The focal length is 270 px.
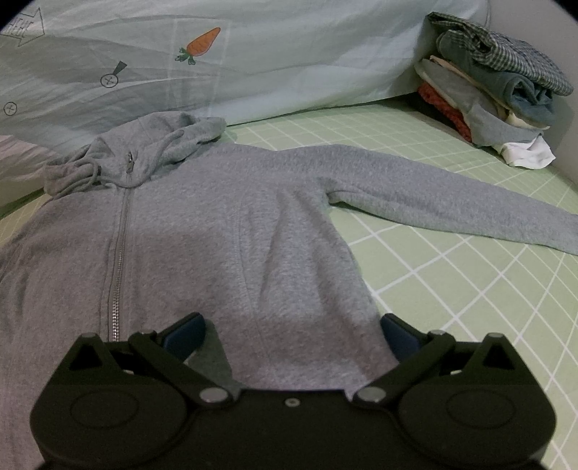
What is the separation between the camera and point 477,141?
1.231 feet

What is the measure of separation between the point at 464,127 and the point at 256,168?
1.362 ft

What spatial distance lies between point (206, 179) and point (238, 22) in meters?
0.225

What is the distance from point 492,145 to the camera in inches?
14.13

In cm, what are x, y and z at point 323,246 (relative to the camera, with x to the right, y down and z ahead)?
(1.7, -0.4, 18.1)

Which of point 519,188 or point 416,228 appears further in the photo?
point 519,188

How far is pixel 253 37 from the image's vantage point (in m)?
0.280

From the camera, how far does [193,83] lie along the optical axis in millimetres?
303

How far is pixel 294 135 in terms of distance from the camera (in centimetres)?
35.6

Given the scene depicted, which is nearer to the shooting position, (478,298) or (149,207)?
(478,298)

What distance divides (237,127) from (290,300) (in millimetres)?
337

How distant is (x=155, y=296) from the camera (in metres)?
0.159

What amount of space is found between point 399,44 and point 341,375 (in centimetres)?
56.2

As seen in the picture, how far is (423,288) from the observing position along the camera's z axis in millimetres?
172

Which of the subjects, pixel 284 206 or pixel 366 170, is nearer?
pixel 284 206

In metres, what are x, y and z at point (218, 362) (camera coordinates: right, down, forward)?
(-0.041, 0.058, 0.129)

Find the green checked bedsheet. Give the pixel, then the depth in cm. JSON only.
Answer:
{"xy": [451, 274], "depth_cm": 18.0}

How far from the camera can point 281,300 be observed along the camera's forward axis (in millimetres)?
155
